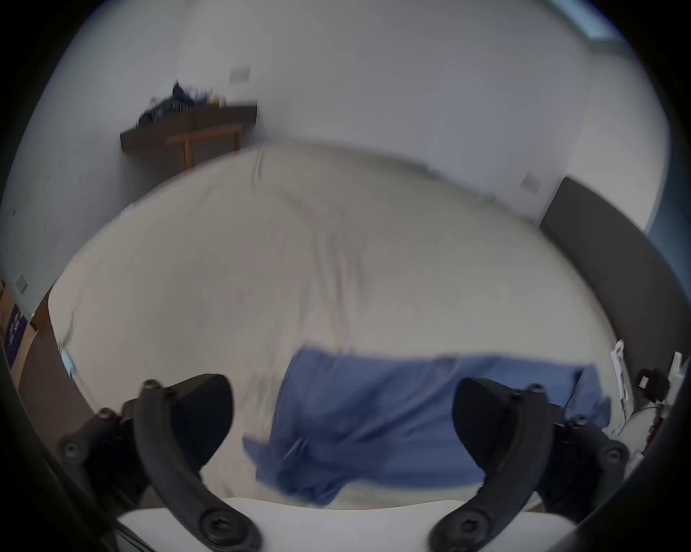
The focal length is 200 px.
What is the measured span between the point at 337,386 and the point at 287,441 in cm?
7.8

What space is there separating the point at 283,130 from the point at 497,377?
5.279ft

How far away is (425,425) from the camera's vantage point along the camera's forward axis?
0.179m

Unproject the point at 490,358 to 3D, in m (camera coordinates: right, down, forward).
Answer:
(0.223, 0.127, 0.250)

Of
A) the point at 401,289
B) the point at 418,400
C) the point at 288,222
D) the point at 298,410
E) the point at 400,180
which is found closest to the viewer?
the point at 298,410

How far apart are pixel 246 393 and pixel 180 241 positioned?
0.299 m

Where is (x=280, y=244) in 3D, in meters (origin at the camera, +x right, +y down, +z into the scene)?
(-0.112, -0.056, 0.337)

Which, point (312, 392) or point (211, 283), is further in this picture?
point (211, 283)

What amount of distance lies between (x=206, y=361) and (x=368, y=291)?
236mm

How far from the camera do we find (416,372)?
22.3 centimetres

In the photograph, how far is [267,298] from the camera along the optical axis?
25.8 centimetres

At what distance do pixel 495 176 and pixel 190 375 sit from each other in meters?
1.674

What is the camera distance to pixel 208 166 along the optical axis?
0.583 m

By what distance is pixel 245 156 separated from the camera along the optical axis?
698 mm

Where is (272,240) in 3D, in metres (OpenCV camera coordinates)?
(-0.128, -0.065, 0.340)

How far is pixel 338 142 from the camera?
115.4cm

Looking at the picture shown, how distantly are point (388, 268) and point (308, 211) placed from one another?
0.216 metres

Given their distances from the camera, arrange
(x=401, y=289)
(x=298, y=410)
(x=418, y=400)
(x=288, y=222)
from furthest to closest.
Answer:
(x=288, y=222) > (x=401, y=289) > (x=418, y=400) > (x=298, y=410)

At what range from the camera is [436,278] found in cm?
36.2

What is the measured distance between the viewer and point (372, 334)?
0.832 ft

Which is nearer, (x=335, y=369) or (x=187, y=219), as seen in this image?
(x=335, y=369)

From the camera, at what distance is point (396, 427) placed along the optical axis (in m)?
0.177

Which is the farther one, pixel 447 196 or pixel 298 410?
pixel 447 196
